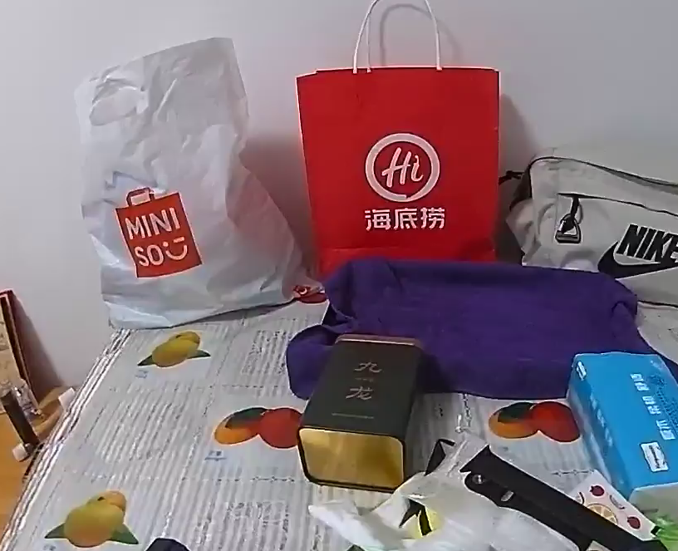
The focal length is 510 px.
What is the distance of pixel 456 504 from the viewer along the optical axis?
279mm

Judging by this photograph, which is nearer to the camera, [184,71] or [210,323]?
[184,71]

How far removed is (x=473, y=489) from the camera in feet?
0.953

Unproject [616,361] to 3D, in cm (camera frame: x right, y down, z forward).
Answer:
(23.4, 6.5, 38.3)

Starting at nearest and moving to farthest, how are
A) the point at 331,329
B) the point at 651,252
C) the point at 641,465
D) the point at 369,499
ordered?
the point at 641,465 → the point at 369,499 → the point at 331,329 → the point at 651,252

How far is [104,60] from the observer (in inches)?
25.30

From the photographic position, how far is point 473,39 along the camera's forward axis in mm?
635

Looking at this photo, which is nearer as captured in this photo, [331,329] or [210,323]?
[331,329]

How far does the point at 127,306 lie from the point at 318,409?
1.186 ft

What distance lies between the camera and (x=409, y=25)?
24.85 inches

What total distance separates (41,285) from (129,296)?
313 mm

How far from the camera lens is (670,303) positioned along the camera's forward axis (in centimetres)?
57.1

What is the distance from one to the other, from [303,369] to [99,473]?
21.4 cm

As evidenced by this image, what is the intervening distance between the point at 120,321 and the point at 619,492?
58.8 centimetres

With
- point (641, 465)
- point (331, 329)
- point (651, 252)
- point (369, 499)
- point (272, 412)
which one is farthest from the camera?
point (651, 252)

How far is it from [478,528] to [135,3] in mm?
747

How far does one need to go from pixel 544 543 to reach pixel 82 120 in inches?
22.67

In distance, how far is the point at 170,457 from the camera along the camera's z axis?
413mm

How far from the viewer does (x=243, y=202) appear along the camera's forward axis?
0.556 metres

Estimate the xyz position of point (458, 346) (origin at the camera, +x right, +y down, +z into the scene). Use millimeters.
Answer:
(123, 72, 514)

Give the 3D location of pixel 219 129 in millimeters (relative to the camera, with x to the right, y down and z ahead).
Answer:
(-126, -157, 513)

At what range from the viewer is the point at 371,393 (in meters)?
0.371

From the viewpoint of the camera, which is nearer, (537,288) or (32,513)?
(32,513)
